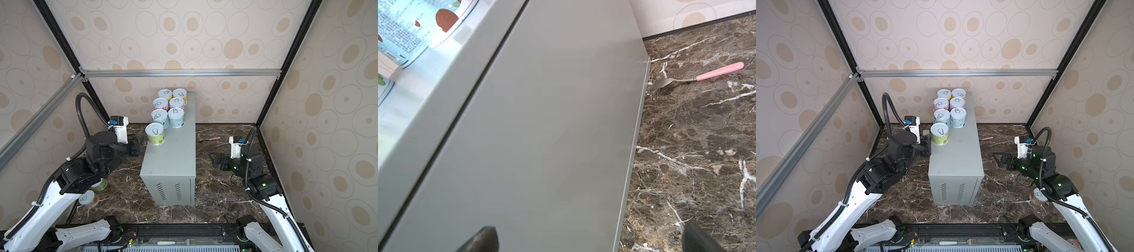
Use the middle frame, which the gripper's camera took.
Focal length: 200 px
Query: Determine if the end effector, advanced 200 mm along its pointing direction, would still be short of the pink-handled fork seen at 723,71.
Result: Yes.
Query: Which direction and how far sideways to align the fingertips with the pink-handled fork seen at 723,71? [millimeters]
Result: Right by 275 mm.
